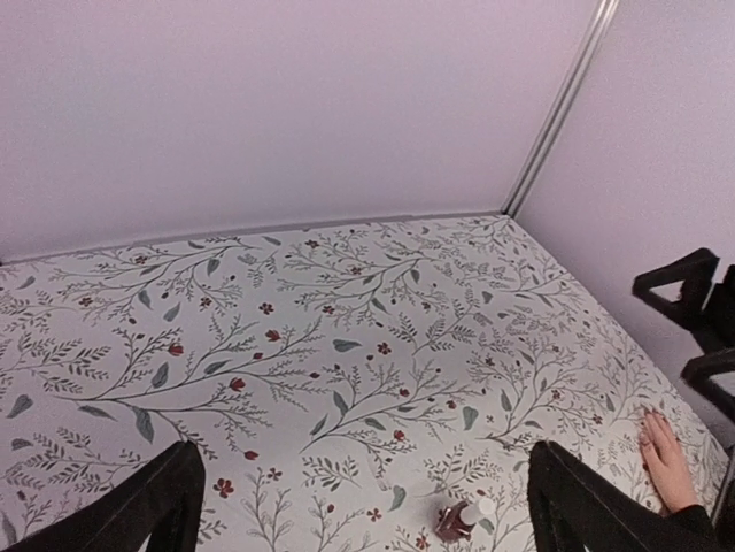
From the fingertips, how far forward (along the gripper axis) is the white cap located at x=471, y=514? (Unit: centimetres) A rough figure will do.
11 centimetres more.
